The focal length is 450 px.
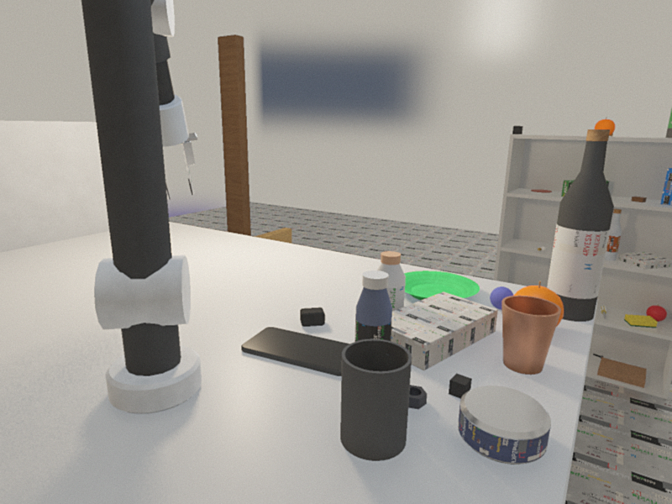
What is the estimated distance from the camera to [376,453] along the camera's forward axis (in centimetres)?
42.0

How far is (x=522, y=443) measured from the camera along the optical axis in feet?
1.344

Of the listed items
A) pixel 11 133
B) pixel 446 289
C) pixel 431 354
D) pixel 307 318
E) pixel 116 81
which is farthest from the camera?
pixel 11 133

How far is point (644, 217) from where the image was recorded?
6.823 ft

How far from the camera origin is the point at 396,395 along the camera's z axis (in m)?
0.408

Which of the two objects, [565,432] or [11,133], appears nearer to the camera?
[565,432]

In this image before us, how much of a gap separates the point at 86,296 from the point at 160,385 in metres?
0.426

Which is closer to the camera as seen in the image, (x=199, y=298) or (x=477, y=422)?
(x=477, y=422)

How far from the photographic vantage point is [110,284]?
1.499ft

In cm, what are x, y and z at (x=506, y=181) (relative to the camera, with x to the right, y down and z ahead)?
(81.9, -34.0, 216.8)

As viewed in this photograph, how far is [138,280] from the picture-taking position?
0.463 m

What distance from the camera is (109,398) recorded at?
496 millimetres

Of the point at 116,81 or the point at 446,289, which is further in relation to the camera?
the point at 446,289

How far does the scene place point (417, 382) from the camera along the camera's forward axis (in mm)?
553

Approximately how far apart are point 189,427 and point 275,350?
16.6 centimetres

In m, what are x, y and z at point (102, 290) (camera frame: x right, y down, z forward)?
(-0.234, 0.038, 0.453)

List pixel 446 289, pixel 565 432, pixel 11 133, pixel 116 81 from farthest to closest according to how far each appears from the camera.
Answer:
pixel 11 133
pixel 446 289
pixel 565 432
pixel 116 81

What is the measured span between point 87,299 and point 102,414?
37.4 centimetres

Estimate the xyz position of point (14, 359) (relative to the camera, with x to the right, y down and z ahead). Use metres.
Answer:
(-0.419, 0.141, 0.591)

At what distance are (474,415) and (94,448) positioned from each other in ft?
1.196

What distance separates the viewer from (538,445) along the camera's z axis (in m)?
0.416

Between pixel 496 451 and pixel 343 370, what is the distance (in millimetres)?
159

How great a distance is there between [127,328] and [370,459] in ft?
0.931
